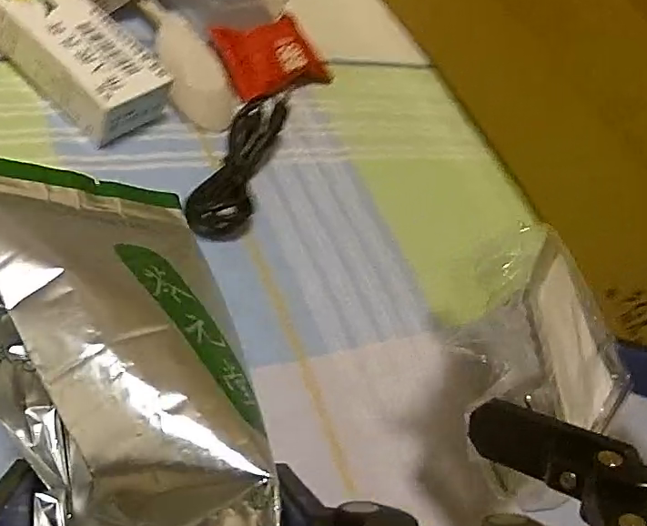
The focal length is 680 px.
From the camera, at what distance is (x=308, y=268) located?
11.03 inches

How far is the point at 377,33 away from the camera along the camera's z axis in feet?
1.38

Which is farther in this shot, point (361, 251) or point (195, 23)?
point (195, 23)

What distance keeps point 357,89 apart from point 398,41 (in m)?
0.08

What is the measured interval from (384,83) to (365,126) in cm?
4.9

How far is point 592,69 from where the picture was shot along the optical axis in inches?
12.78

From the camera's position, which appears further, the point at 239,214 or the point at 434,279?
the point at 434,279

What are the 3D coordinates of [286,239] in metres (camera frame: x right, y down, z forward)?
(-0.015, -0.010, 0.284)

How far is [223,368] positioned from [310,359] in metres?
0.12

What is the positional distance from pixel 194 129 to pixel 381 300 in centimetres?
11.2

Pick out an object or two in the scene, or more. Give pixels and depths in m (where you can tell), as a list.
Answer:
- cardboard box (605, 98): 0.323 m
- black cable (241, 171)
- silver foil pouch (114, 362): 0.126 m

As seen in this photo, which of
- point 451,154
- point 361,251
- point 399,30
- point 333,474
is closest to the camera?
point 333,474

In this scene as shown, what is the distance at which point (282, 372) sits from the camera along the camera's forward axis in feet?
0.81

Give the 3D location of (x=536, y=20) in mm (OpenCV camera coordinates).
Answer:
(123, -132, 348)

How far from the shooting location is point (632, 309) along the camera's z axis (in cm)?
33.0

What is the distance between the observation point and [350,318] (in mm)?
274

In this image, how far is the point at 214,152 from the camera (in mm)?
297

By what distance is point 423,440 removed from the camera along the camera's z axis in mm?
256
